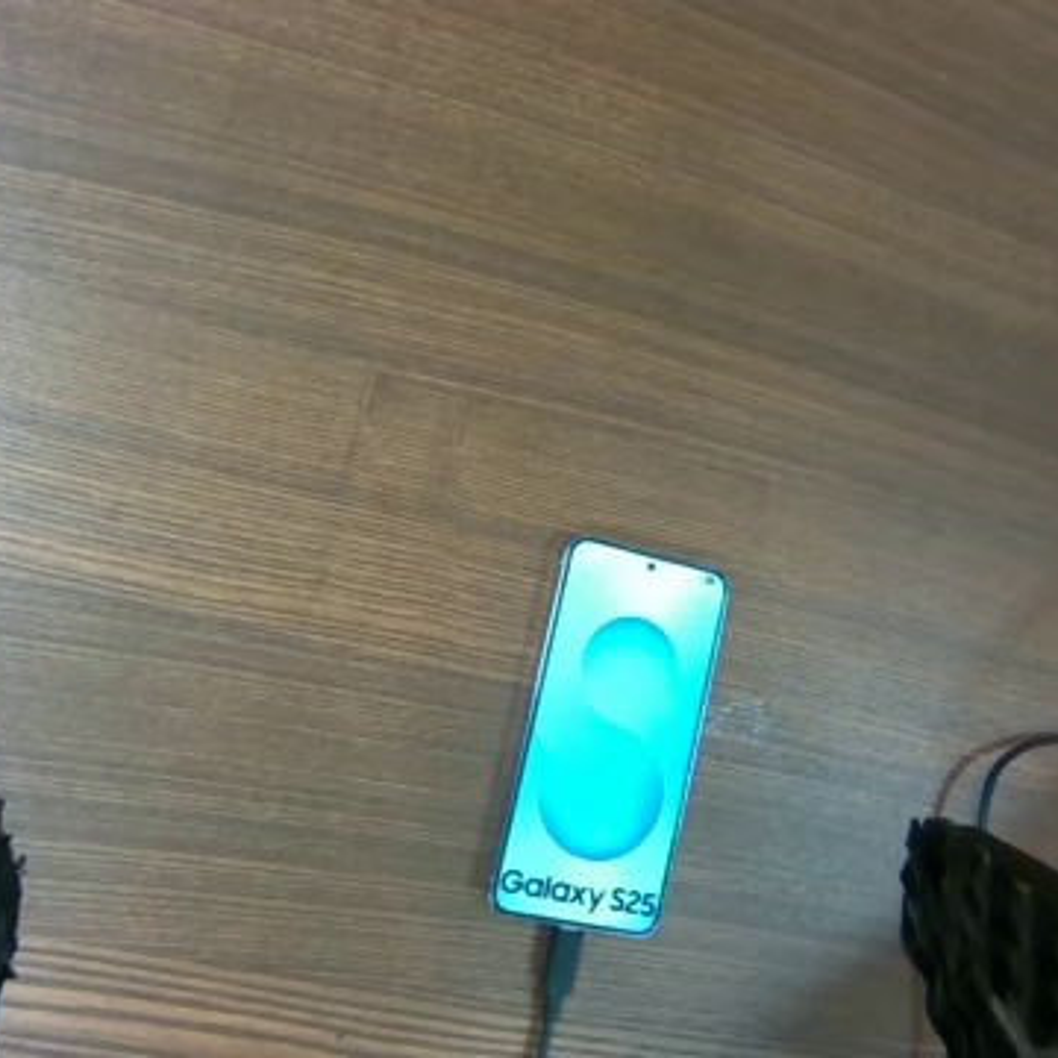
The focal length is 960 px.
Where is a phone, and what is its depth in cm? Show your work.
Pixel: (636, 618)
Edges: (571, 924), (651, 553)
Span in the image = sqrt((651 - 571)**2 + (924 - 553)**2) = 380 px
True span ~ 14.6 cm
Depth = focal length * true span / span in the image = 960 * 14.6 / 380 = 36.9 cm
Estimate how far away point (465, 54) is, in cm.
37.8
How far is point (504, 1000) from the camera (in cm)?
36.3
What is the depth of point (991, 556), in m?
0.431
